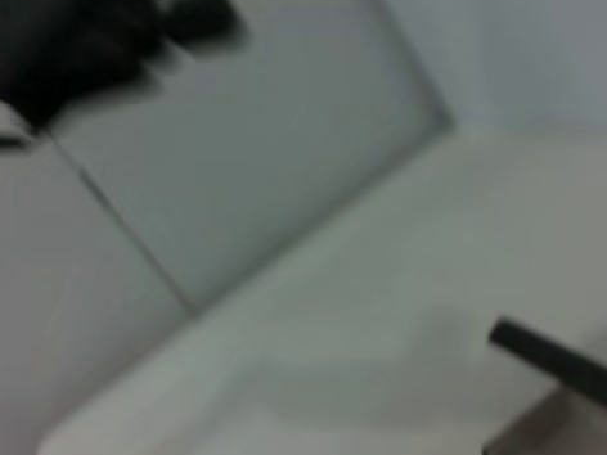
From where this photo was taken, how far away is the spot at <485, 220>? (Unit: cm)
62.0 cm
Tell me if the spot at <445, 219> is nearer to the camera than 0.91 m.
yes
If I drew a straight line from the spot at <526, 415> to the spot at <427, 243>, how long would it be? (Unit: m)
0.232 m
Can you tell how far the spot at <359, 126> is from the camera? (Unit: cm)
84.7 cm
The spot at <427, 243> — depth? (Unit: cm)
63.7 cm
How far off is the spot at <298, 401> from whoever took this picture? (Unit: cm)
54.1 cm
